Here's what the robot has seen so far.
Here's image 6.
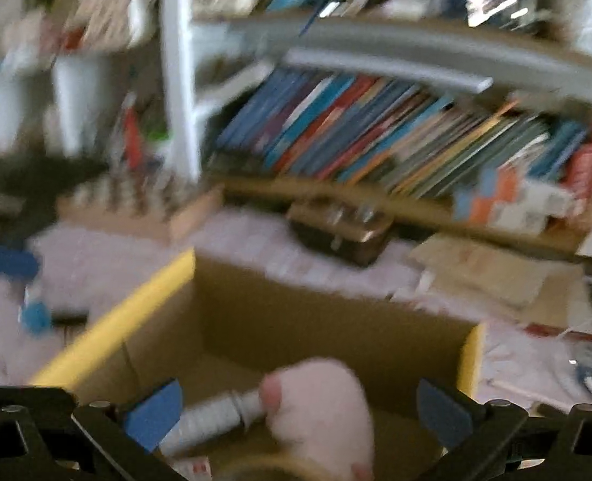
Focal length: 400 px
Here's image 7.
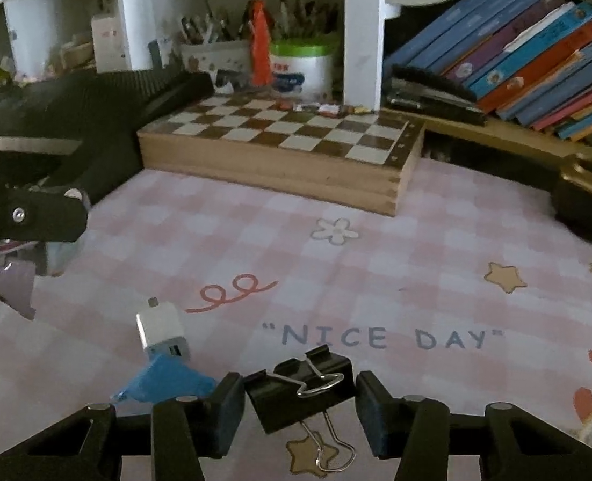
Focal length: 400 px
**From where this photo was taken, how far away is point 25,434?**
about 0.177 m

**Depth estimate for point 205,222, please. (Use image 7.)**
about 0.343 m

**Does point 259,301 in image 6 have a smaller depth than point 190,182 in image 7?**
yes

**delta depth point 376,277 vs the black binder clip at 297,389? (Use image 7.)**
about 0.158 m

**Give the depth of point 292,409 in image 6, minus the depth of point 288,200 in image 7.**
-0.124 m

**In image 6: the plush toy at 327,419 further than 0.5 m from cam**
no

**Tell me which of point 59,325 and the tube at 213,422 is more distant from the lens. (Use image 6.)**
point 59,325

